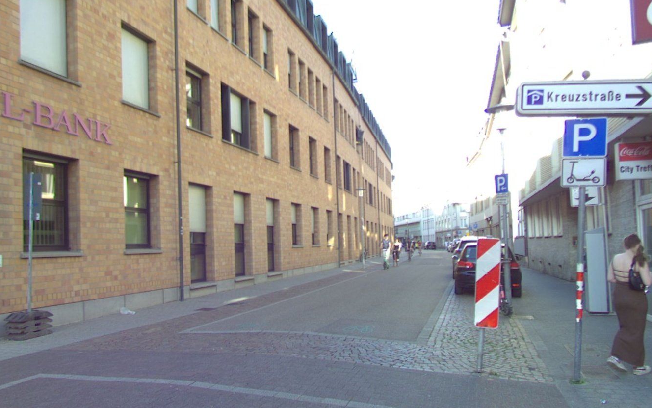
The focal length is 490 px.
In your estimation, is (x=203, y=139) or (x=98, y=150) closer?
(x=98, y=150)

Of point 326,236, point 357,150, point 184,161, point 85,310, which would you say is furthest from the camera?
point 357,150

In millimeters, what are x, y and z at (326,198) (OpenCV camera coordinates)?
(-46, -328, 29478)

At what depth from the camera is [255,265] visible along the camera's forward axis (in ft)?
63.0

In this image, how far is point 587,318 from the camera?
32.8ft

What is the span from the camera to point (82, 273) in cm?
1038

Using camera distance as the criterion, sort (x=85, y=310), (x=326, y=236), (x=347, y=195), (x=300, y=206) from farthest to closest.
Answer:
(x=347, y=195)
(x=326, y=236)
(x=300, y=206)
(x=85, y=310)

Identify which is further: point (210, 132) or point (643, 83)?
point (210, 132)

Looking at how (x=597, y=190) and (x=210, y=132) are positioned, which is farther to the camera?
(x=210, y=132)

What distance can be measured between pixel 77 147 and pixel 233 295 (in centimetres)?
692

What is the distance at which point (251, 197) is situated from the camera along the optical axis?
19.2 m

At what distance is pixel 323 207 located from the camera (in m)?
28.6

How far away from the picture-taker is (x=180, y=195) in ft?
46.1

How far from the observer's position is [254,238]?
19301 mm

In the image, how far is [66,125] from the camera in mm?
10221

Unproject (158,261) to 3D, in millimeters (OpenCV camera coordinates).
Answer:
(-4647, 1552, 13134)

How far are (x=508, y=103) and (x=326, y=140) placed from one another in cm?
1960

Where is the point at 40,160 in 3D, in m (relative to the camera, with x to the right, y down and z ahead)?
(-6.11, -0.91, 9.95)

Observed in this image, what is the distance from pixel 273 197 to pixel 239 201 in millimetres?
2836

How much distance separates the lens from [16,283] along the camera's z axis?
8755mm

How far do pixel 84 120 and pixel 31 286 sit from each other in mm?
3834

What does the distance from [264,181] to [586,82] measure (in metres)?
15.8

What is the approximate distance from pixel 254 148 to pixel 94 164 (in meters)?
9.45
